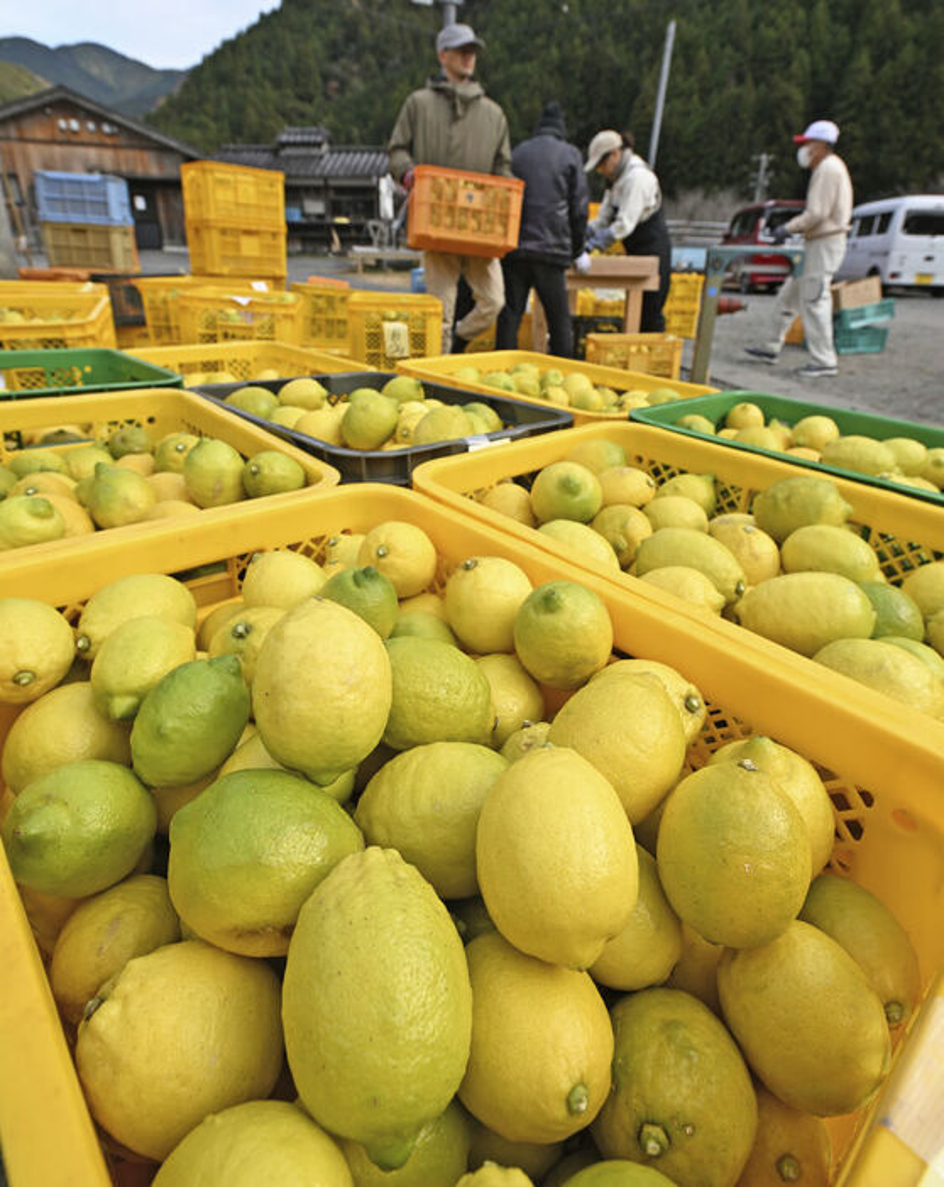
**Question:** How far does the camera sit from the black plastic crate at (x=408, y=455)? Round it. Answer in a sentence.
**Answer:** I'd say 116 cm.

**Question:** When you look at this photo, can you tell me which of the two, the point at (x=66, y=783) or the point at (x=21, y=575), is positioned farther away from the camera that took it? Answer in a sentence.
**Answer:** The point at (x=21, y=575) is farther.

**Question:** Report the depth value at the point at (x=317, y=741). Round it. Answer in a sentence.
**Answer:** It's 67 cm away.

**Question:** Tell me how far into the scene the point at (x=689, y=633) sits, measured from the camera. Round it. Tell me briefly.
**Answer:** Approximately 80 cm.

